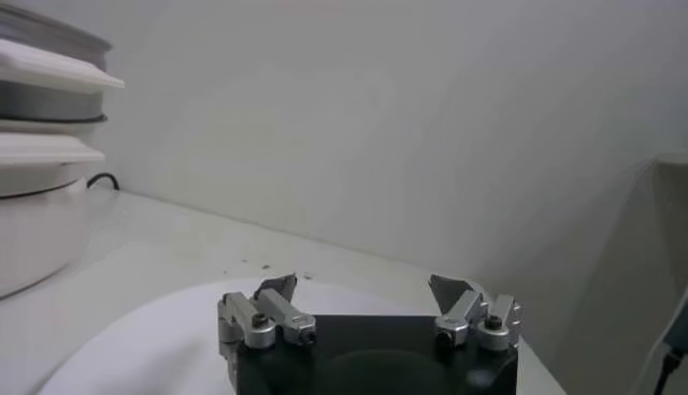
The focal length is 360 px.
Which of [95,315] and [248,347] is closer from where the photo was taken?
[248,347]

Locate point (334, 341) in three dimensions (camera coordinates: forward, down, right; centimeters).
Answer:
(14.8, 5.8, -0.5)

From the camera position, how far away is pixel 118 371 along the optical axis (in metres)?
0.220

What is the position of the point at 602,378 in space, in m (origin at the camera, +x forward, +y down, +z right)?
(0.611, 0.306, 0.440)

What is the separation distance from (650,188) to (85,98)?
28.80 inches

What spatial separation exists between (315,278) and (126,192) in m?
0.390

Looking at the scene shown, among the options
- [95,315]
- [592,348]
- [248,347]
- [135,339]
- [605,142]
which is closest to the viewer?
[248,347]

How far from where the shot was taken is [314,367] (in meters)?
0.131

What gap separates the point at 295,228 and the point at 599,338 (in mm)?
549

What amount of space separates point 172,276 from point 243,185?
0.241 meters

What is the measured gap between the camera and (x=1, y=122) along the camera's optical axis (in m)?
0.236

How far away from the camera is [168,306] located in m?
0.282

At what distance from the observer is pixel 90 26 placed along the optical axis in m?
0.579

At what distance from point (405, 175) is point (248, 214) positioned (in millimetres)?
270

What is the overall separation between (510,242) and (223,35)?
1.865 feet

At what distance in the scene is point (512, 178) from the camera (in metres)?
0.555

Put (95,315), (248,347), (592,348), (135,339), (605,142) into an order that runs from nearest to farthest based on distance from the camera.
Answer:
(248,347) < (135,339) < (95,315) < (605,142) < (592,348)

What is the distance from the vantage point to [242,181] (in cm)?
59.4

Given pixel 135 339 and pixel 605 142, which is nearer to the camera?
pixel 135 339

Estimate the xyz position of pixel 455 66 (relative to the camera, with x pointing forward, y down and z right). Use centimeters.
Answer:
(52.7, -20.1, 15.9)

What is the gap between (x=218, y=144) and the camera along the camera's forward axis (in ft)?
1.920

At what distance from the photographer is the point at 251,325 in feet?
0.474

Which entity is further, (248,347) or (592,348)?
(592,348)
